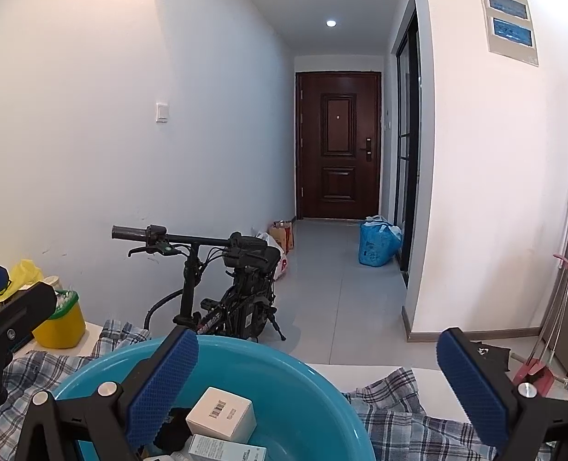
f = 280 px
<question>the depth at the white barcode box near (x=220, y=415)? Report lengths in cm. Return JSON.</question>
<answer>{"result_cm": 25.4}</answer>
<question>Which has the lower depth value, the light-blue carton near (x=227, y=448) or the spot at pixel (x=288, y=183)? Return JSON.</question>
<answer>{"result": "light-blue carton near (x=227, y=448)"}</answer>
<question>Which is closest to the camera between the spot at pixel (x=393, y=436) and the spot at pixel (x=118, y=232)? Return JSON.</question>
<answer>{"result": "spot at pixel (x=393, y=436)"}</answer>
<question>What is the depth separation between the blue plastic basin near (x=330, y=399) and the spot at pixel (x=516, y=280), the farther of the two? Report lengths in cm. Return JSON.</question>
<answer>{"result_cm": 95.6}</answer>
